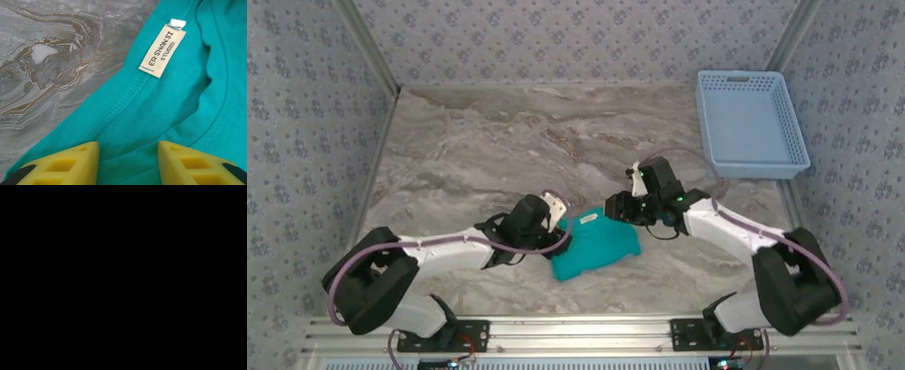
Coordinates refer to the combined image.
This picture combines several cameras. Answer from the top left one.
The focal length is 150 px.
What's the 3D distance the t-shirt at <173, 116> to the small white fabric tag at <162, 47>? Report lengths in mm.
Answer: I'd say 47 millimeters.
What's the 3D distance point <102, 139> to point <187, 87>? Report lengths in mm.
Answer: I'd say 66 millimeters.
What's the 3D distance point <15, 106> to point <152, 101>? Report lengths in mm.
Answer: I'd say 109 millimeters.
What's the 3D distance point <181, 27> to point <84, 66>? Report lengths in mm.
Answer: I'd say 86 millimeters.
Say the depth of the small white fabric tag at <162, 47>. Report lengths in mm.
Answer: Around 103 millimeters.
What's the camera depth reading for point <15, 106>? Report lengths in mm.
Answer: The camera is 120 millimeters from point <15, 106>.
